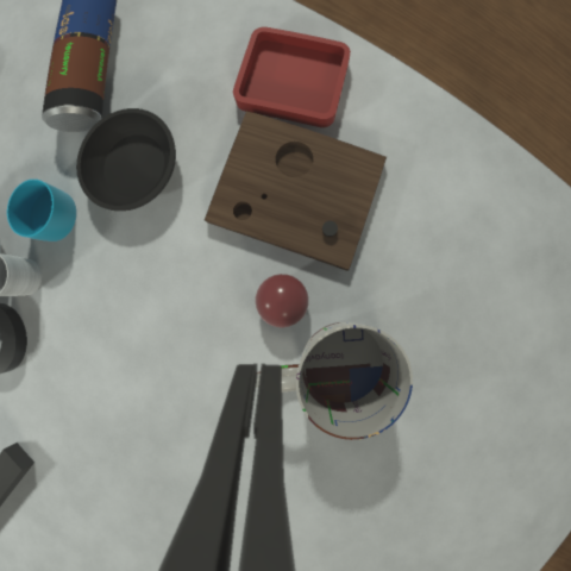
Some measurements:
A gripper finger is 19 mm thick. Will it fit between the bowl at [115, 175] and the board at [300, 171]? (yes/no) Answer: yes
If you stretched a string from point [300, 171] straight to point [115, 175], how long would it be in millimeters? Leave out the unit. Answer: 155
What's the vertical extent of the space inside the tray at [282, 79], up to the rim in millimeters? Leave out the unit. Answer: 15
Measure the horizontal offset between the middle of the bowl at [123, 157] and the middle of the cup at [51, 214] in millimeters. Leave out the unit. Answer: 86
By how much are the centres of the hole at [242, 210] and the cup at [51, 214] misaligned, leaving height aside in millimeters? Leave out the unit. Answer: 172
